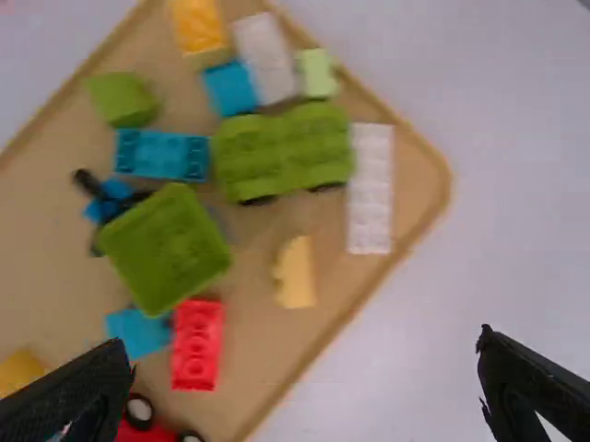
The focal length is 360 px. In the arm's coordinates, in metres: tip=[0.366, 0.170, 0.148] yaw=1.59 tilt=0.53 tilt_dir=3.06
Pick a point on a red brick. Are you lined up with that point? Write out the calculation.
Red brick: pixel (196, 343)
Going straight down, the gripper lands at: (292, 290)
Gap right in the picture ≈ -0.068 m
Gap up in the picture ≈ -0.039 m
Picture right, in the arm's axes = (cos(yaw), sin(yaw)) = (cos(1.59), sin(1.59)) = (-0.019, 1.000)
Picture up, in the arm's axes = (-sin(yaw), cos(yaw)) = (-1.000, -0.019)
Move = gap right × picture right + gap up × picture up = -0.068 × (-0.019, 1.000) + (-0.039) × (-1.000, -0.019) = (0.040, -0.067) m
New position = tip + move = (0.366, 0.170) + (0.040, -0.067) = (0.406, 0.103) m
Distance to move = √(0.040² + (-0.067)²) = 0.078 m
Lined up (within 0.02 m)? 0.078 ≥ 0.02, so no
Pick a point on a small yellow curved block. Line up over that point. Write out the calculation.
Small yellow curved block: pixel (296, 273)
Going straight down, the gripper lands at: (292, 290)
Gap right in the picture ≈ 0.003 m
Gap up in the picture ≈ 0.011 m
Picture right, in the arm's axes = (cos(yaw), sin(yaw)) = (cos(1.59), sin(1.59)) = (-0.019, 1.000)
Picture up, in the arm's axes = (-sin(yaw), cos(yaw)) = (-1.000, -0.019)
Move = gap right × picture right + gap up × picture up = 0.003 × (-0.019, 1.000) + 0.011 × (-1.000, -0.019) = (-0.011, 0.003) m
New position = tip + move = (0.366, 0.170) + (-0.011, 0.003) = (0.355, 0.173) m
Distance to move = √((-0.011)² + 0.003²) = 0.011 m
Lined up before moving (within 0.02 m)? 0.011 < 0.02, so yes
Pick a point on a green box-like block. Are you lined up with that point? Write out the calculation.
Green box-like block: pixel (166, 249)
Going straight down, the gripper lands at: (292, 290)
Gap right in the picture ≈ -0.083 m
Gap up in the picture ≈ 0.029 m
Picture right, in the arm's axes = (cos(yaw), sin(yaw)) = (cos(1.59), sin(1.59)) = (-0.019, 1.000)
Picture up, in the arm's axes = (-sin(yaw), cos(yaw)) = (-1.000, -0.019)
Move = gap right × picture right + gap up × picture up = -0.083 × (-0.019, 1.000) + 0.029 × (-1.000, -0.019) = (-0.027, -0.084) m
New position = tip + move = (0.366, 0.170) + (-0.027, -0.084) = (0.339, 0.086) m
Distance to move = √((-0.027)² + (-0.084)²) = 0.088 m
Lined up (within 0.02 m)? 0.088 ≥ 0.02, so no
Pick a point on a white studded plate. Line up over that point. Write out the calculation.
White studded plate: pixel (370, 190)
Going straight down, the gripper lands at: (292, 290)
Gap right in the picture ≈ 0.058 m
Gap up in the picture ≈ 0.071 m
Picture right, in the arm's axes = (cos(yaw), sin(yaw)) = (cos(1.59), sin(1.59)) = (-0.019, 1.000)
Picture up, in the arm's axes = (-sin(yaw), cos(yaw)) = (-1.000, -0.019)
Move = gap right × picture right + gap up × picture up = 0.058 × (-0.019, 1.000) + 0.071 × (-1.000, -0.019) = (-0.072, 0.057) m
New position = tip + move = (0.366, 0.170) + (-0.072, 0.057) = (0.294, 0.227) m
Distance to move = √((-0.072)² + 0.057²) = 0.092 m
Lined up before moving (within 0.02 m)? 0.092 ≥ 0.02, so no
